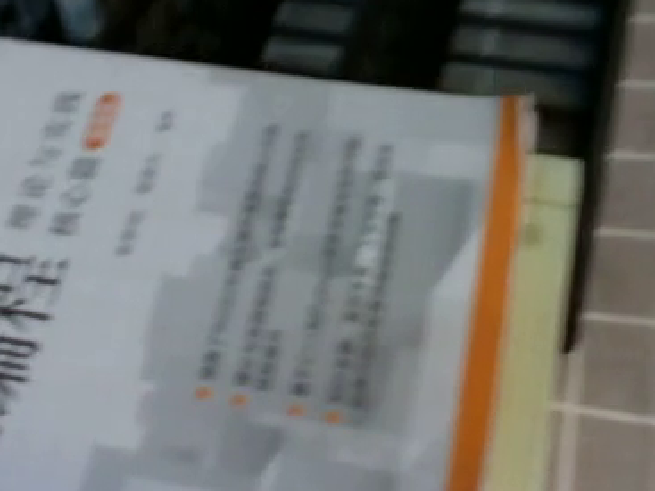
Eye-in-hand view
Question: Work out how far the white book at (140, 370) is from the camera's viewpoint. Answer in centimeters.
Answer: 25.4

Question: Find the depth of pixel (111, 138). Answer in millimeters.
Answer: 291

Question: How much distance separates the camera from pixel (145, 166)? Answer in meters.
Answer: 0.285

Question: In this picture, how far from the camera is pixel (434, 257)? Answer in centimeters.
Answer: 26.3

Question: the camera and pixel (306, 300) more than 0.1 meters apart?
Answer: Yep.

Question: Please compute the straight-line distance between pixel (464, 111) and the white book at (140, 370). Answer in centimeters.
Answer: 10.8

